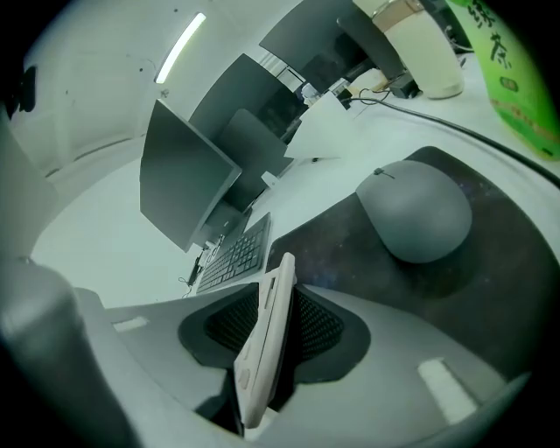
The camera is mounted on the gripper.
(1) is the surface at (264, 125) closer than 100 millimeters to the camera
(yes/no)
Solution: No.
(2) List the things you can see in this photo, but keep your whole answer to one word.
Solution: Electronics
(3) How far into the scene is the keyboard at (234, 255), counting from the camera?
Solution: 293 millimeters.
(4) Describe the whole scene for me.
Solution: A fisheye view shows a white office desk with computer monitors, a keyboard, and a mouse resting on a dark mat. A green package and a pale container stand toward the top right, and a long ceiling light shines above. The gripper's jaws are at the bottom, with a slim, pale object between them.
(5) Judging from the image, how far is the surface at (304, 169) from the keyboard at (234, 255)?
Solution: 277 millimeters.
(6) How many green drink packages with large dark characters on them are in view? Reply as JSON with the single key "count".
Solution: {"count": 1}
